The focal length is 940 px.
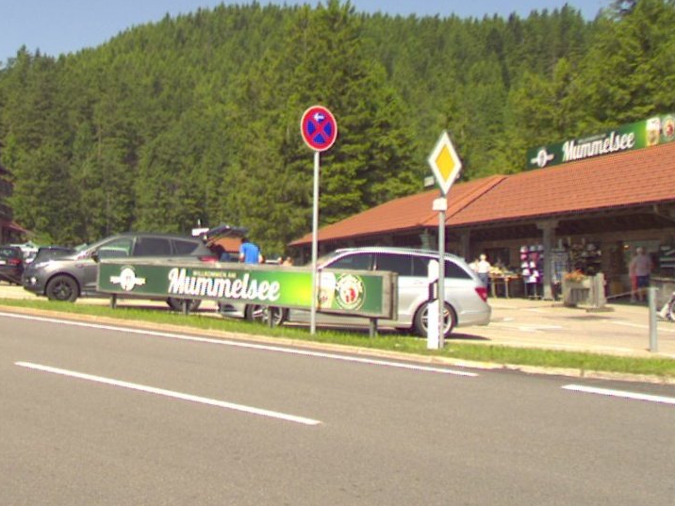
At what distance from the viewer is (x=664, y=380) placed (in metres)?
10.5

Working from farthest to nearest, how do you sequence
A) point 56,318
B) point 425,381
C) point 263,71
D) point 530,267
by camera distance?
point 263,71, point 530,267, point 56,318, point 425,381

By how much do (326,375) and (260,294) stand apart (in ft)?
13.9

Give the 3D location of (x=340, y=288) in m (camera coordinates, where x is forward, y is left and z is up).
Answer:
(13.16, 0.00, -0.47)

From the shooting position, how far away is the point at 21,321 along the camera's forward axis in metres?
14.8

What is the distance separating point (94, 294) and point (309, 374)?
10752 mm

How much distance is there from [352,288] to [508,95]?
65.6 metres

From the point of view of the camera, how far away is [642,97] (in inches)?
2789

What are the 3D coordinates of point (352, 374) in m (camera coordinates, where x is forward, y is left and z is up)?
(10.09, -0.11, -1.22)

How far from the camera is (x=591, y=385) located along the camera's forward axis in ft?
33.3

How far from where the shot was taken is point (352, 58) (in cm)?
6963

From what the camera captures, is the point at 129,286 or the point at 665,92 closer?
the point at 129,286

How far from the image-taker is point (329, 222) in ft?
225

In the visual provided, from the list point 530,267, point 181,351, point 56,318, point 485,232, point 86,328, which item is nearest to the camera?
point 181,351

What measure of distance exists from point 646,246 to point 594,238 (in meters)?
1.70

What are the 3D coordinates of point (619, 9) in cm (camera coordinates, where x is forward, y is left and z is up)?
(7083, -1892, 1650)

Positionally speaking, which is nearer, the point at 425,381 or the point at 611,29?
the point at 425,381

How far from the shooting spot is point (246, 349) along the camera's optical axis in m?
12.1

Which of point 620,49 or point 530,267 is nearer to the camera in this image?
point 530,267

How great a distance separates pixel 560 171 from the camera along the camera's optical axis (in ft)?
145

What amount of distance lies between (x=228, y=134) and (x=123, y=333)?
64.2m

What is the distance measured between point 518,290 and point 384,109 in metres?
34.4

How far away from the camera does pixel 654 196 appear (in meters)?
29.9
